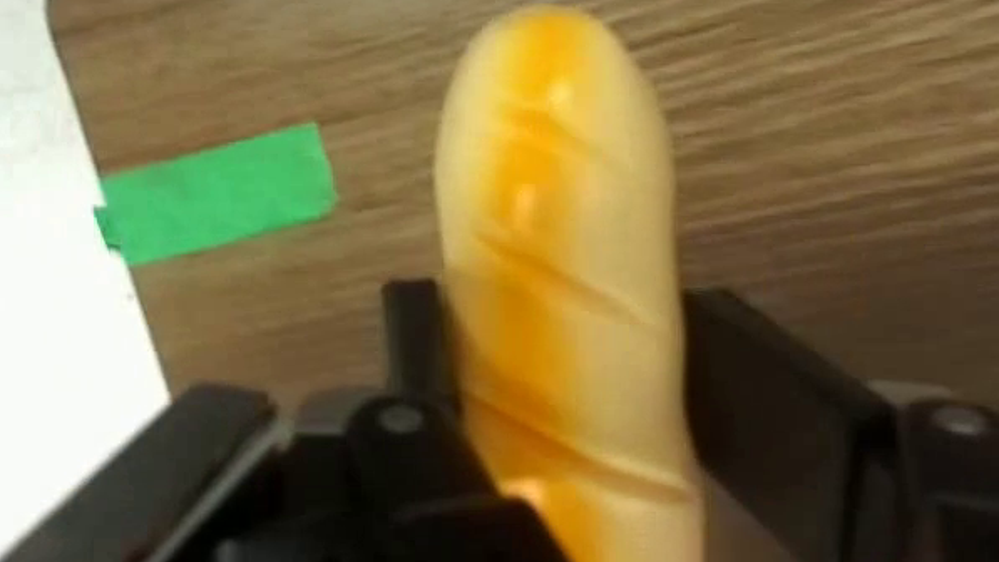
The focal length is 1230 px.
- the green tape strip grip opening: 24 millimetres
- the green tape strip depth estimate: 310 millimetres
